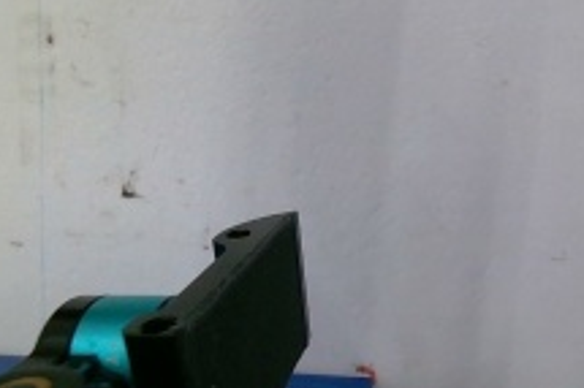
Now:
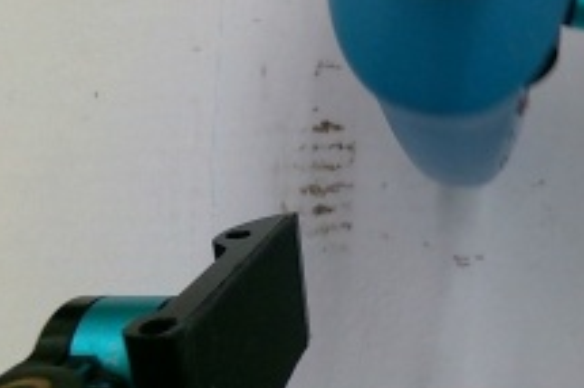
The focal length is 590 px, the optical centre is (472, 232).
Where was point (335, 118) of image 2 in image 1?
out of view
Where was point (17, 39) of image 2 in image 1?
out of view
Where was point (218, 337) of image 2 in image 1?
on the gripper
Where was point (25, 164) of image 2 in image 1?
out of view
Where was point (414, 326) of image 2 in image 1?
[286, 36]
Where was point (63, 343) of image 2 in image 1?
on the gripper
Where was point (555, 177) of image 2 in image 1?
out of view
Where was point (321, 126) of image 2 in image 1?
out of view
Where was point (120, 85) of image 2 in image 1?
out of view
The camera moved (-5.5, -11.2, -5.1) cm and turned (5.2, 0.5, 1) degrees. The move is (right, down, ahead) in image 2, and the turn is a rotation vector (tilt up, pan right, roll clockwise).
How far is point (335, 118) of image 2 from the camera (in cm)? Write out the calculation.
Match in image 1: out of view, so can't triangulate
Estimated depth: about 31.9 cm
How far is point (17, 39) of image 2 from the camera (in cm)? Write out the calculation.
Match in image 1: out of view, so can't triangulate
Estimated depth: about 32.0 cm
